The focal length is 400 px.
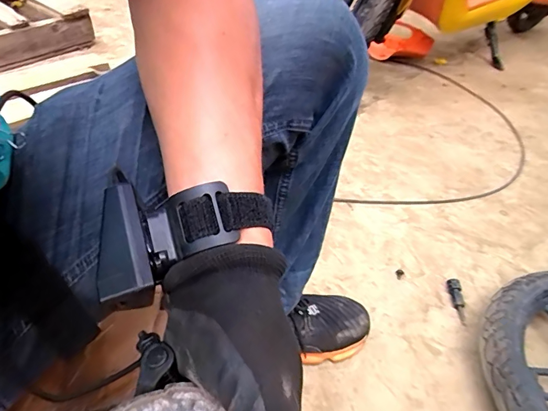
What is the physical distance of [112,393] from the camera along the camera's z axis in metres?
0.354

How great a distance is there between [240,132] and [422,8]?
1.425 meters

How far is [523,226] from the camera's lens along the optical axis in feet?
2.808

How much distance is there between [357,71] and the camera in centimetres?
32.8

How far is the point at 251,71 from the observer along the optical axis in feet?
0.818

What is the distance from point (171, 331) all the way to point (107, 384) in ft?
0.589

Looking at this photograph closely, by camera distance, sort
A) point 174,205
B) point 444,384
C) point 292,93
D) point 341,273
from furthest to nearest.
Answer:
point 341,273
point 444,384
point 292,93
point 174,205

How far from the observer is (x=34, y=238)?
0.287 metres

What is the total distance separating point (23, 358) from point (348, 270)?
55.2 centimetres

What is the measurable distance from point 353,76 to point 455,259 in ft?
1.849

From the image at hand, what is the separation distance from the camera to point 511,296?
61.6 cm

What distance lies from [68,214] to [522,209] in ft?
3.004

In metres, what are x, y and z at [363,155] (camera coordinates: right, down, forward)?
(0.226, -0.126, 1.014)

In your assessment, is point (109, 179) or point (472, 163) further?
point (472, 163)

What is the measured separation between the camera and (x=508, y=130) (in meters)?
1.163

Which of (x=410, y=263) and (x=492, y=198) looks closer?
(x=410, y=263)

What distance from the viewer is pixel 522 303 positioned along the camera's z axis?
60.4cm

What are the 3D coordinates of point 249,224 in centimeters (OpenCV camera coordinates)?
(-1.3, 1.0, 21.7)

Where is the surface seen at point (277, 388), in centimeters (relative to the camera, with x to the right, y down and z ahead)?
(0.2, 7.7, 17.0)

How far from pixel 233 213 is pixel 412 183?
0.808m

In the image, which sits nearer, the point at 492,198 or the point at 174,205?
the point at 174,205

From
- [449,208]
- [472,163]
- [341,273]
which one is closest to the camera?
[341,273]

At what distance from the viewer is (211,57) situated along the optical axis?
0.777 feet
